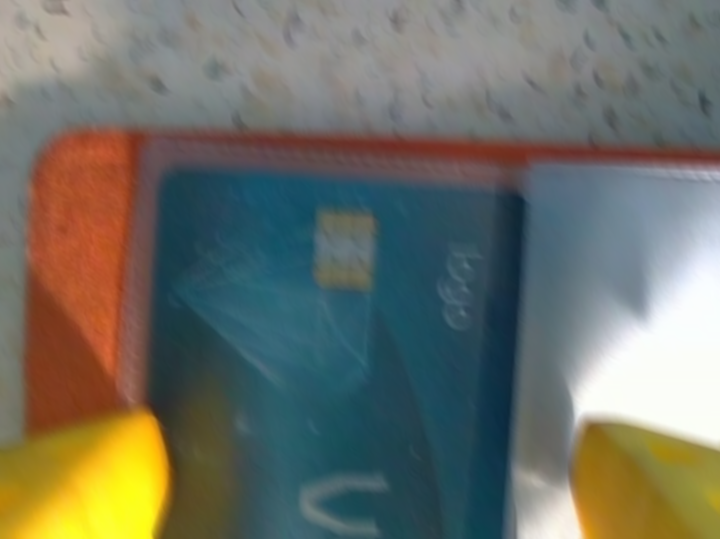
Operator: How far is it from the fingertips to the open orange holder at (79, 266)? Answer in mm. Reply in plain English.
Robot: The separation between the fingertips and the open orange holder at (79, 266) measures 49 millimetres.
